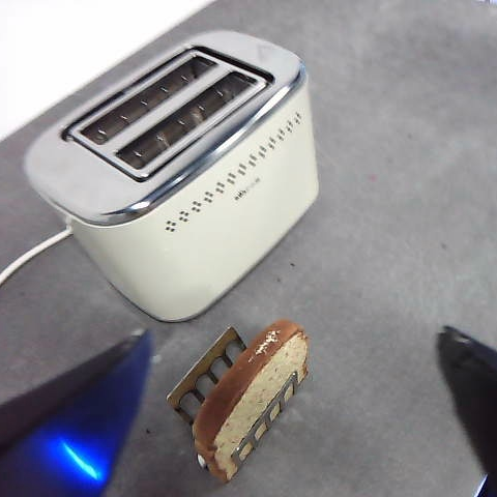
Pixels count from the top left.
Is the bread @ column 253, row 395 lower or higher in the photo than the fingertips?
Lower.
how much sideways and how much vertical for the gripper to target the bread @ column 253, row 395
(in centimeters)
left by 2.9, down by 13.3
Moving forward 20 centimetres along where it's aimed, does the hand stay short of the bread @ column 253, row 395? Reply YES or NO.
NO.
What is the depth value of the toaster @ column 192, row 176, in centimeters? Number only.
36.6
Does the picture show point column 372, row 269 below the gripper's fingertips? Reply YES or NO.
NO.
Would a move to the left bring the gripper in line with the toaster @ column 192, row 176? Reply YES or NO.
YES.
